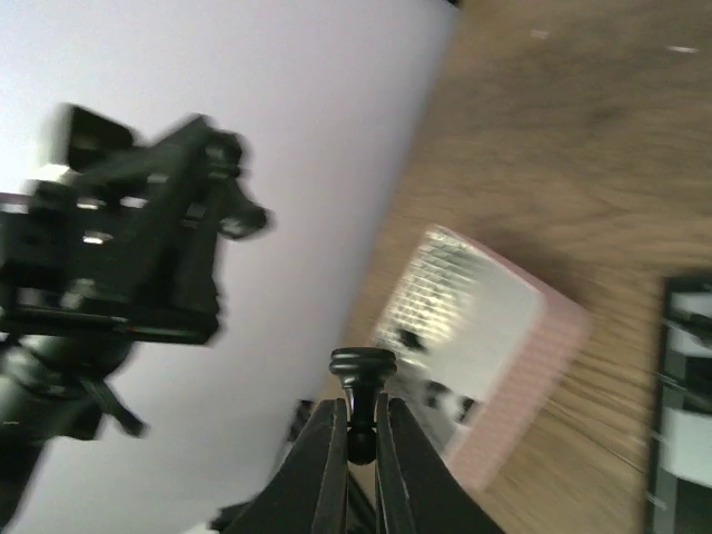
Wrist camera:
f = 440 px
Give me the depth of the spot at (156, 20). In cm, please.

57.1 cm

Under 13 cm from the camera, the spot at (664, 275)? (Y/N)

N

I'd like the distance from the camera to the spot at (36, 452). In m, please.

0.245 m

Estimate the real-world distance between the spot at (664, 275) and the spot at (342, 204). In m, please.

0.498 m

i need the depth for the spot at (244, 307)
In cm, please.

67.0 cm

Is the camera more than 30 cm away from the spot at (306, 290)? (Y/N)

Y

